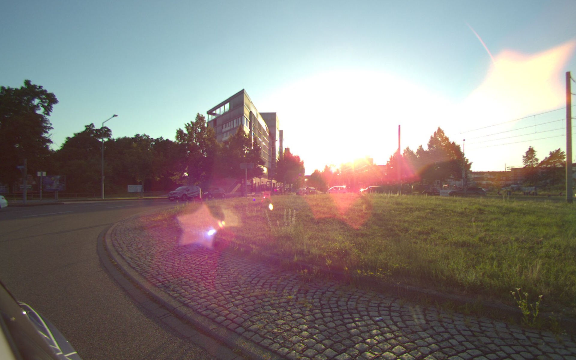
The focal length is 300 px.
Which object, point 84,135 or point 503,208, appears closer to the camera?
point 503,208

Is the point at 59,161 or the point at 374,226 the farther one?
the point at 59,161

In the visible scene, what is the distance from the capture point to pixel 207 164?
1840 inches

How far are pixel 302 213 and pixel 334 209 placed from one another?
1.74m

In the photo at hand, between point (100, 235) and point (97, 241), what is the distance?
3.72 feet

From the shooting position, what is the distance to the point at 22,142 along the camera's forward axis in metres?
40.7

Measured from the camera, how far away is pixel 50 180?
4660cm

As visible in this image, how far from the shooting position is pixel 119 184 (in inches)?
2580

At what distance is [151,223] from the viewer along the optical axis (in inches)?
429

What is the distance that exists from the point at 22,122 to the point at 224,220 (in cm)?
4240

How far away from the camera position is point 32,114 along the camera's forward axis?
42.7 meters

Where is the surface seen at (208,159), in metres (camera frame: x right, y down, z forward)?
(-11.53, -2.88, 46.17)

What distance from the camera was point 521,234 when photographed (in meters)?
6.50

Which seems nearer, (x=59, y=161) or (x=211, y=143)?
(x=211, y=143)

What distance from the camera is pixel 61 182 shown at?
159 feet

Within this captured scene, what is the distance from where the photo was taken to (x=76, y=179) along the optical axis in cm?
5081

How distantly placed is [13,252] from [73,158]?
61164mm

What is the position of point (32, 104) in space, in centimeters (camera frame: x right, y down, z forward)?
(-3434, -989, 4094)

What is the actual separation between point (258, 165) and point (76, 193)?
30.2 m

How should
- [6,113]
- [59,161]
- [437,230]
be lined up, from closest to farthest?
[437,230] → [6,113] → [59,161]

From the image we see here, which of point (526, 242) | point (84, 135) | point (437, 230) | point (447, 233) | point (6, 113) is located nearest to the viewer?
point (526, 242)

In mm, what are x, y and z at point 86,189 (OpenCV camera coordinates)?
(-32123, 1652, 48846)

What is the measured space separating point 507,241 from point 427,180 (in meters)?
78.7
